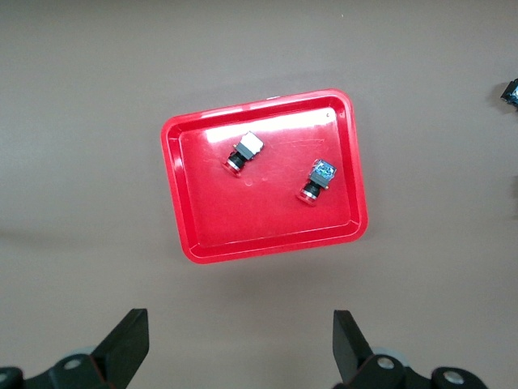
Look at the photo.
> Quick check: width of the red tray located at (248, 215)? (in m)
About 0.330 meters
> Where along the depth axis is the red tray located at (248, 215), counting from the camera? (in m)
About 0.576 meters
